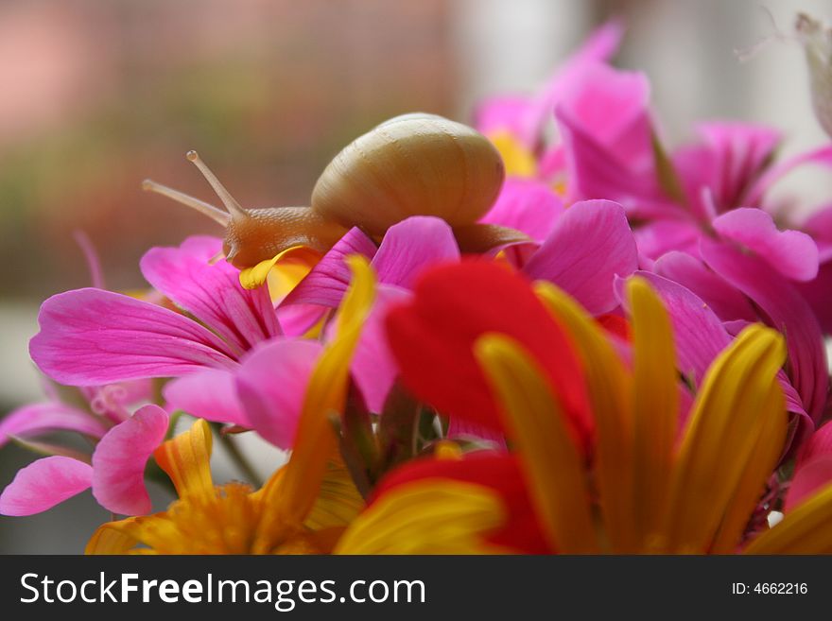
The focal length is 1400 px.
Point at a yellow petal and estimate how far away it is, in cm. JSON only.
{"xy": [318, 414], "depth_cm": 13.1}
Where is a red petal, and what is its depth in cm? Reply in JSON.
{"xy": [457, 331], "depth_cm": 12.6}
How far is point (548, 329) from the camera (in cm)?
12.8
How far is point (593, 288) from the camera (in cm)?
15.4
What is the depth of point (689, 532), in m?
0.135
